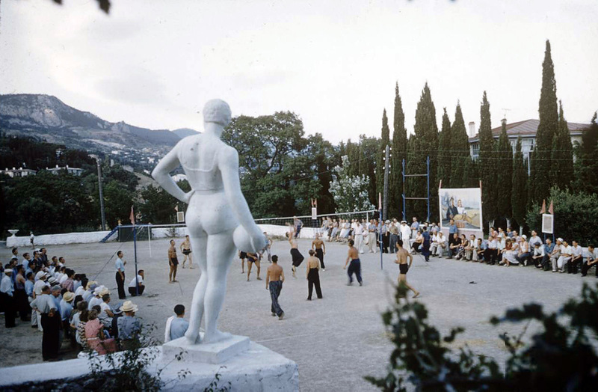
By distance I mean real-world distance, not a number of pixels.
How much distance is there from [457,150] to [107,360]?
33423mm

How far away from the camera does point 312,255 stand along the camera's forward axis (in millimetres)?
11414

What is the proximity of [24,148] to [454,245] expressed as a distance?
53.4m

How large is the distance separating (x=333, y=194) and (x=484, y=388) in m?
37.9

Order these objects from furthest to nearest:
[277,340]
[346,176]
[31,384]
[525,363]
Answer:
[346,176]
[277,340]
[31,384]
[525,363]

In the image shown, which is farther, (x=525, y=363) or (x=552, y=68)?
(x=552, y=68)

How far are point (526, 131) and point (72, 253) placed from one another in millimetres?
39711

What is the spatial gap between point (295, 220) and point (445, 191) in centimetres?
1202

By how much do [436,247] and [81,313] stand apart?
1636 cm

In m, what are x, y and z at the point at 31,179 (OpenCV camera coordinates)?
(-23.05, -1.45, 37.66)

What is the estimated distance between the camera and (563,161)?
2725 cm

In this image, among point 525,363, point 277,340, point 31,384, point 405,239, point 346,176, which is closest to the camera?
point 525,363

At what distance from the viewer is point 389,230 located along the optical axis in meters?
20.9

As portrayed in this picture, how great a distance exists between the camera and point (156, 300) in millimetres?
12234

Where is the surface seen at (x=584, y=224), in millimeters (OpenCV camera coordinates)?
(12953, 1307, 19828)

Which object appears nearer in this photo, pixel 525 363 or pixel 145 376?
pixel 525 363

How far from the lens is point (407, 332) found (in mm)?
1538

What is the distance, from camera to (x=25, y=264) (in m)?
13.3

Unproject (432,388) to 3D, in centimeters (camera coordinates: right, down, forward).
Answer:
(41, 60, 135)

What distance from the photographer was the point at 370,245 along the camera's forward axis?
881 inches

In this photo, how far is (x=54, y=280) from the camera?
970 centimetres

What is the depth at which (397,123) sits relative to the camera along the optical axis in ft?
121
